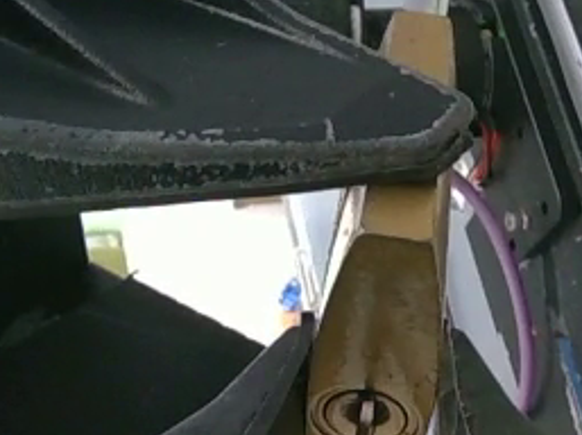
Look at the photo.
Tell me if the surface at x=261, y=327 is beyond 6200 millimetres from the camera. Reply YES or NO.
NO
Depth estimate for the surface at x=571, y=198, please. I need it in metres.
0.381
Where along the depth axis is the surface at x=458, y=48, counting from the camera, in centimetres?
42.3
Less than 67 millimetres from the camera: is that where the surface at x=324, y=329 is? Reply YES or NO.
NO
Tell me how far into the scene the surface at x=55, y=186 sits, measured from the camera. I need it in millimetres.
102
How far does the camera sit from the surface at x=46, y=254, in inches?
7.1
